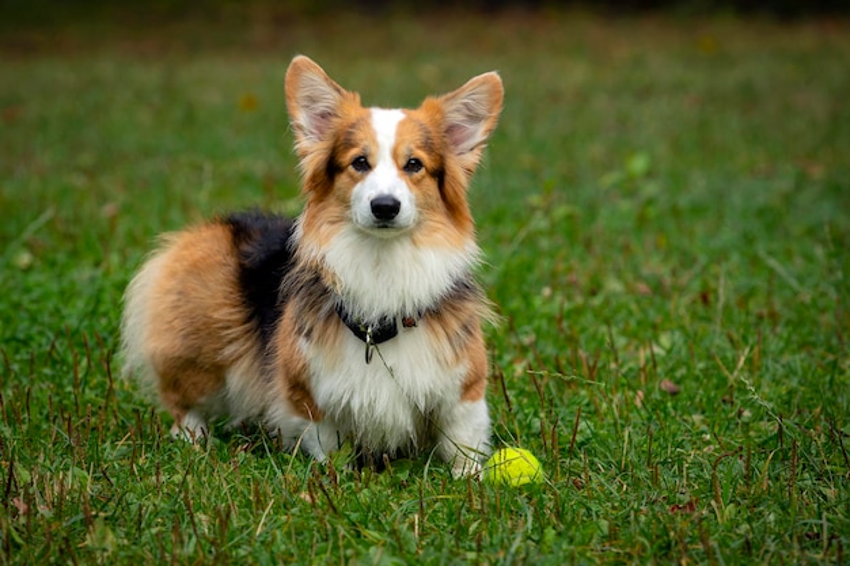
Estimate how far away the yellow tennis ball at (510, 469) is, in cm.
341.8
